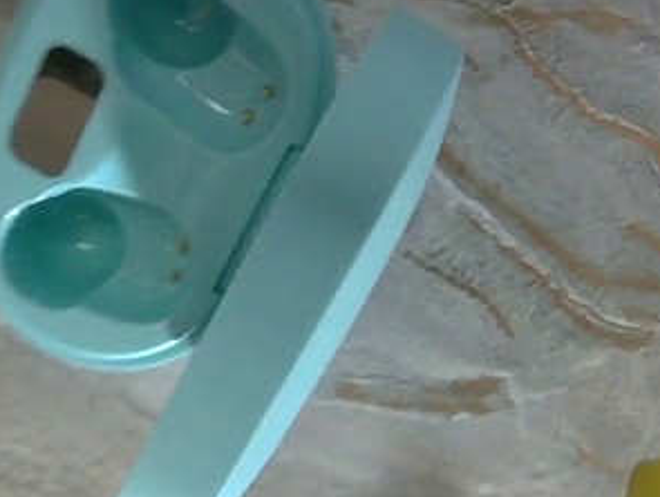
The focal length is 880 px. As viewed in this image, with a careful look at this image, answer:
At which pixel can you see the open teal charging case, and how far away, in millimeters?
[135,135], 103 millimeters

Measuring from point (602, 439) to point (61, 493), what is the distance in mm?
82

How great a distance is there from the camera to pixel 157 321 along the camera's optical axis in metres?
0.11

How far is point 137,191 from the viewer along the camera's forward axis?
10.5cm

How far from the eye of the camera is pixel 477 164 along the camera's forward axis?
11.6 cm

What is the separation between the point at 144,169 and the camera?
104 mm

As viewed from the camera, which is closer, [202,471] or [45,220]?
[202,471]

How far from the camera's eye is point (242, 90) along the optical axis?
0.11 m

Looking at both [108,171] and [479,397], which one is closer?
[108,171]

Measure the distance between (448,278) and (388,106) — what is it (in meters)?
0.06

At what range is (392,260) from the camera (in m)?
0.12

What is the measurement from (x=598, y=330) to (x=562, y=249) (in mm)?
12

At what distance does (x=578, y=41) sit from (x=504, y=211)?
0.078ft

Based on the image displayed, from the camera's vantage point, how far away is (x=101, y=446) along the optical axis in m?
0.14

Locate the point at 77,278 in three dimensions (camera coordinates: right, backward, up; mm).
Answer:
(-32, -109, -4)

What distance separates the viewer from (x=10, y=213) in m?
0.11

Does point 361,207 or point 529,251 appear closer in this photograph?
point 361,207

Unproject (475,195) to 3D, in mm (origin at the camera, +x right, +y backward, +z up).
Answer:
(19, -118, 7)
